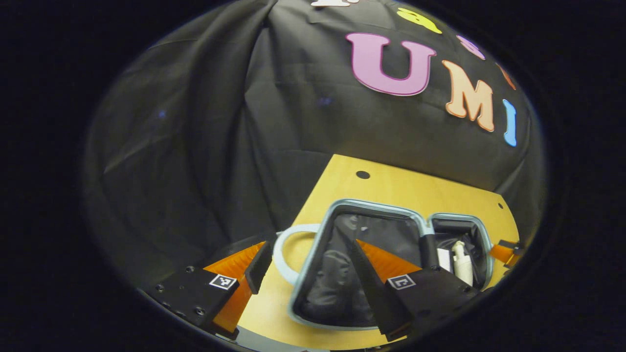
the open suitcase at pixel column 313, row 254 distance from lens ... 21 cm
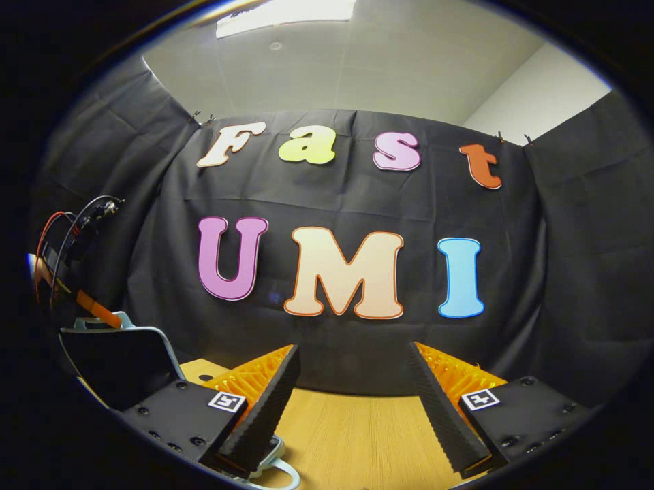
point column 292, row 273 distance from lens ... 69 cm
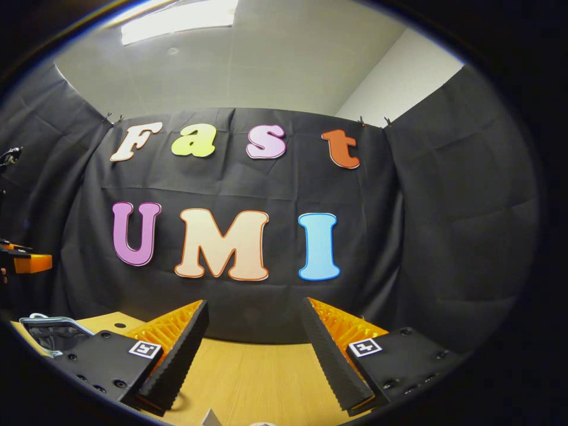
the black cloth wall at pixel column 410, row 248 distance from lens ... 79 cm
